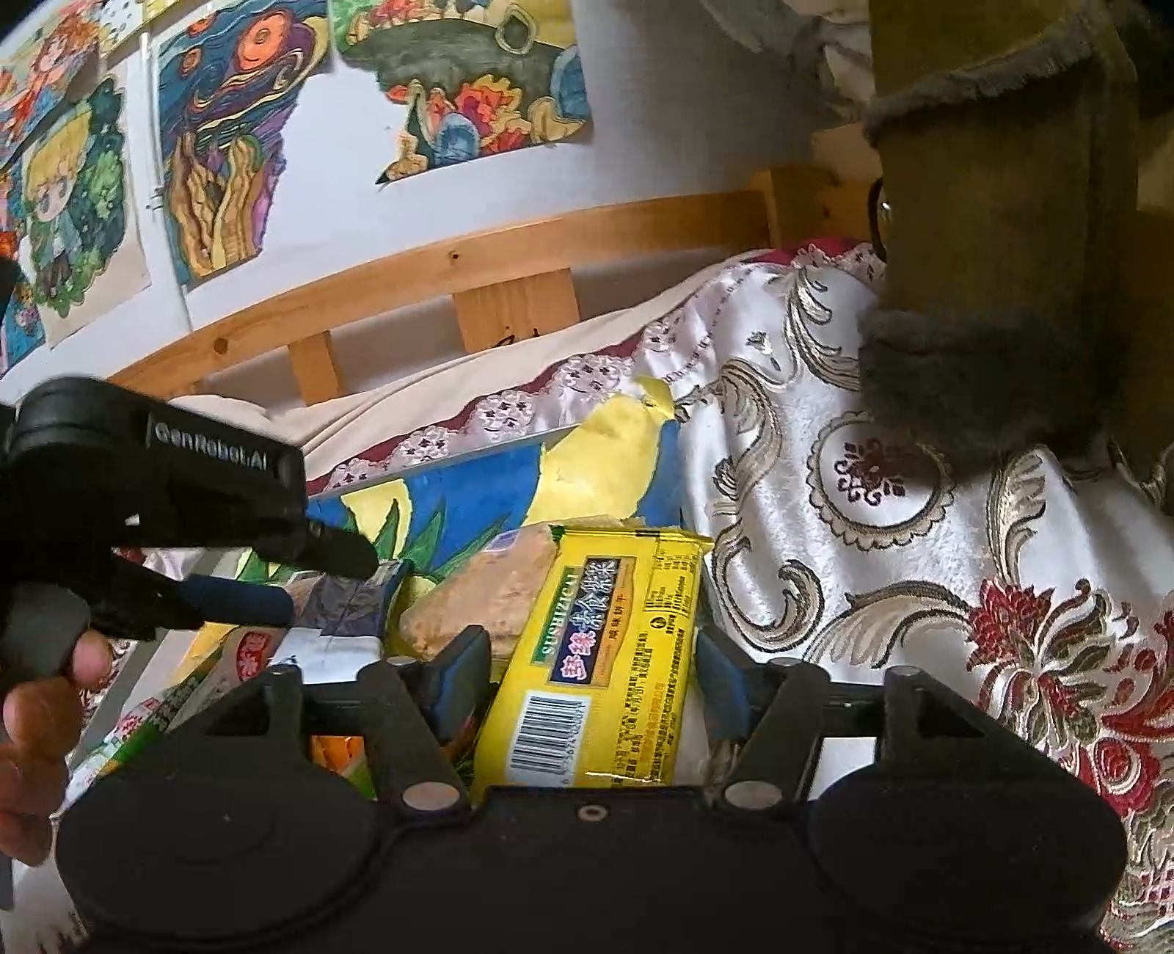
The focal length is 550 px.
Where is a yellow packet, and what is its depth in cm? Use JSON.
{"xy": [588, 704], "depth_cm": 13.6}
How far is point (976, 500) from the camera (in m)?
0.170
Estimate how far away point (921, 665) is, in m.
0.151
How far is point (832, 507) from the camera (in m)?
0.217
